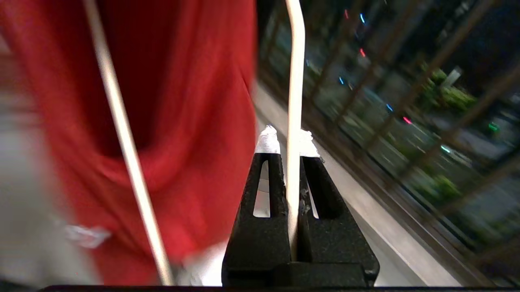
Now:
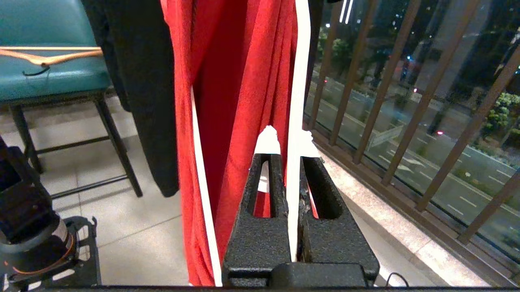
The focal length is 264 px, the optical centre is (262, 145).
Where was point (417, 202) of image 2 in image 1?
[355, 154]
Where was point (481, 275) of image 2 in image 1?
[397, 219]
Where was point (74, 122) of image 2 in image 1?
out of view
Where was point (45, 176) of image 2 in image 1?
out of view
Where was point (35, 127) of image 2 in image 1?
out of view
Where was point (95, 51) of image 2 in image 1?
out of view
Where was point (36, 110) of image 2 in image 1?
out of view
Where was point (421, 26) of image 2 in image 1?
out of view
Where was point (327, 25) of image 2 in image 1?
out of view
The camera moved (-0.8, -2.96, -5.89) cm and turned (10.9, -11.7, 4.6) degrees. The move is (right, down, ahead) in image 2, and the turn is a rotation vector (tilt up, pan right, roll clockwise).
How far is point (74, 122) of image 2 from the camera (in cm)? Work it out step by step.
In image 1: out of view, so can't triangulate
Estimated depth ≈ 130.4 cm
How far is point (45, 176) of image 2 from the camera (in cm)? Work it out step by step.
In image 1: out of view, so can't triangulate
Estimated depth ≈ 127.5 cm
